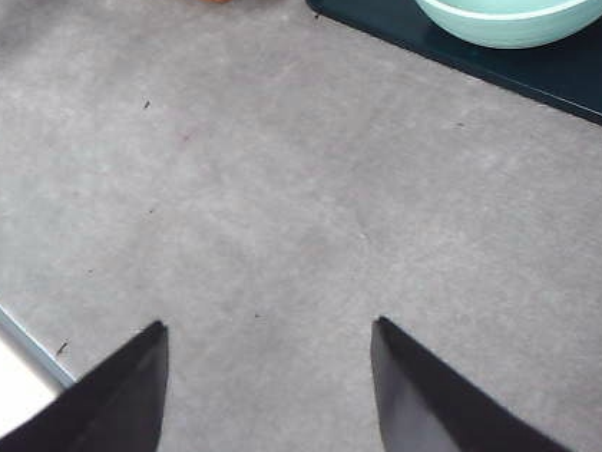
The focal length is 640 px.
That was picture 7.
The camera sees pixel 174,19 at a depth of 43.1 centimetres.
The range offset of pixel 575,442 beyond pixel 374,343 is 15.2 centimetres.
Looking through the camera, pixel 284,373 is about 31.8 centimetres away.
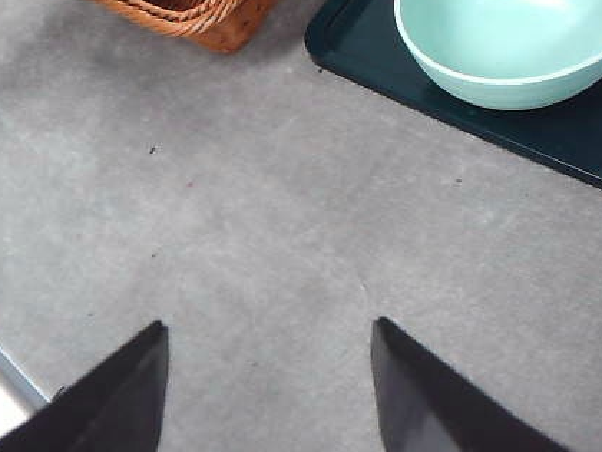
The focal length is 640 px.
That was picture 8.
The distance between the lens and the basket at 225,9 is 37.0 centimetres.
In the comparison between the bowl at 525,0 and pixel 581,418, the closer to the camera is pixel 581,418.
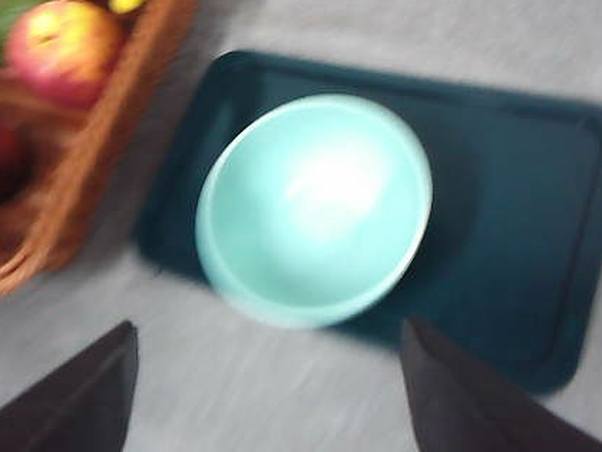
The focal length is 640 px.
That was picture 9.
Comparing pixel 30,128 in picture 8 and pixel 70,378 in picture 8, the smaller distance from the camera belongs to pixel 70,378 in picture 8.
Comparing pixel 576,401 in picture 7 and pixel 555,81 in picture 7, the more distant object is pixel 555,81 in picture 7.
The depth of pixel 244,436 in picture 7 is 31.3 centimetres.
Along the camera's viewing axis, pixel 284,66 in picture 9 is 43.1 centimetres out.
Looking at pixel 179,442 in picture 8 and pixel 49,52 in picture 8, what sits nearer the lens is pixel 179,442 in picture 8.
